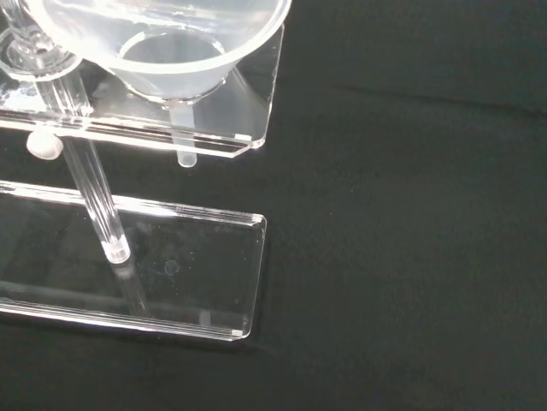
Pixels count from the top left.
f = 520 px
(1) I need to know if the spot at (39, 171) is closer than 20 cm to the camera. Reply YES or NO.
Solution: NO
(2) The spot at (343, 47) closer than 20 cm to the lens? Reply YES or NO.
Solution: NO
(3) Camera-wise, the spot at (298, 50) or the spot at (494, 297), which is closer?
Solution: the spot at (494, 297)
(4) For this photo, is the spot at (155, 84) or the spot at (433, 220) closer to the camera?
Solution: the spot at (155, 84)
